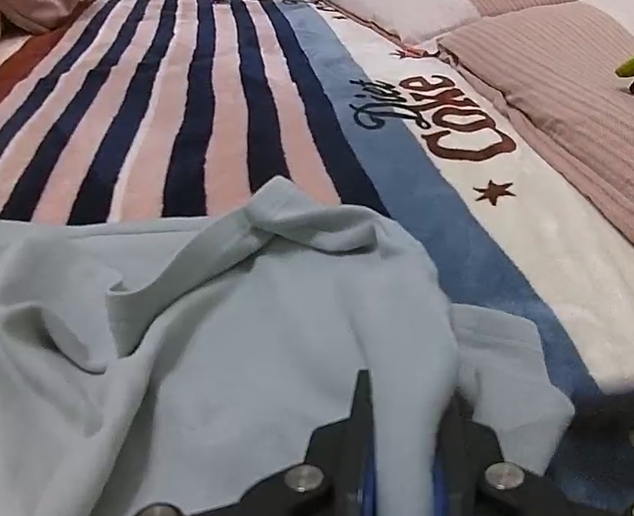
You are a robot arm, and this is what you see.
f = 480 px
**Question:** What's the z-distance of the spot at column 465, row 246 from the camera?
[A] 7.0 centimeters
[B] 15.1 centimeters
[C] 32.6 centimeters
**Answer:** C

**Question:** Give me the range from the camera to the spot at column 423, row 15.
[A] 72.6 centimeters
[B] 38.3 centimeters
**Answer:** A

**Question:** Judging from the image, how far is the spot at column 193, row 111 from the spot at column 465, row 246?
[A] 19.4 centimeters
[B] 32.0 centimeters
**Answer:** B

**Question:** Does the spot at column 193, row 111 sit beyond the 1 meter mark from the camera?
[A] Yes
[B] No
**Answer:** B

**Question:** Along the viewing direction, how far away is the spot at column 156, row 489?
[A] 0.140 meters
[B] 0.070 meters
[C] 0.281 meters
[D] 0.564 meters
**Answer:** A

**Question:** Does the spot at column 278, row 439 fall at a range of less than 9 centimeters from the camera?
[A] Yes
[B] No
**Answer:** B

